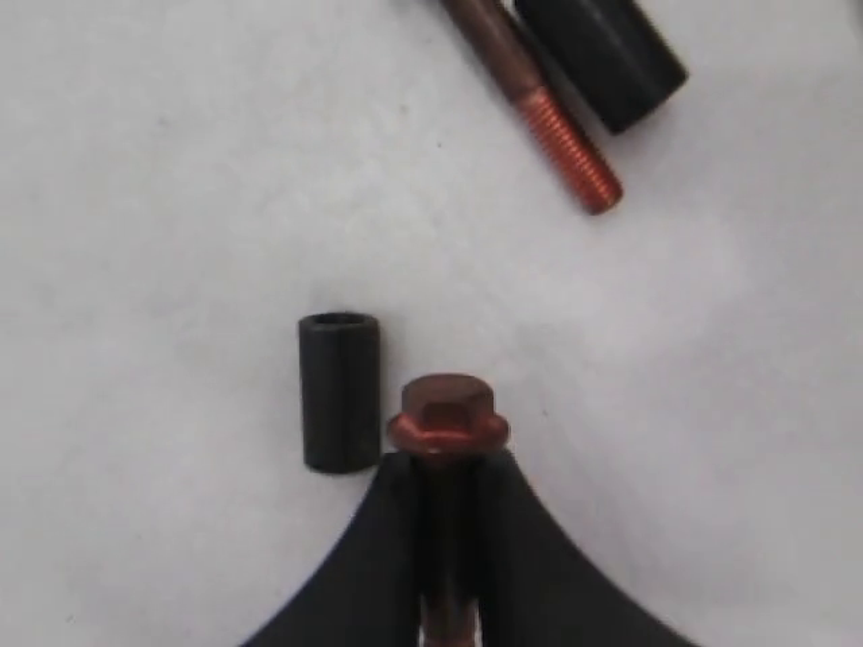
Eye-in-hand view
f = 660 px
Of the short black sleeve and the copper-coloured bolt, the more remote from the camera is the short black sleeve.
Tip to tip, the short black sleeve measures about 3 cm.
